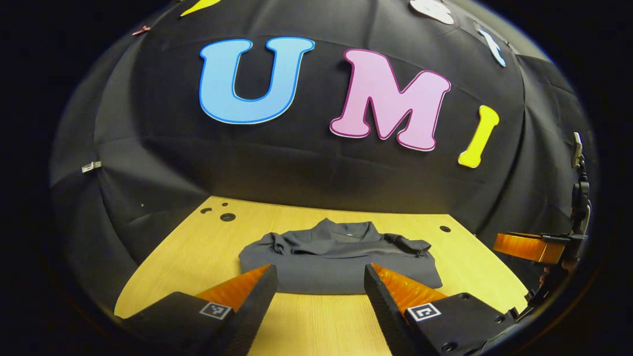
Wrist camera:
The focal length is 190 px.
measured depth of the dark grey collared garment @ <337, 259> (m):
0.389
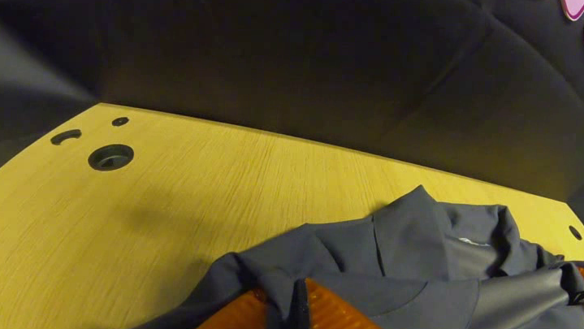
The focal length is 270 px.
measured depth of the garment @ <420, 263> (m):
0.186
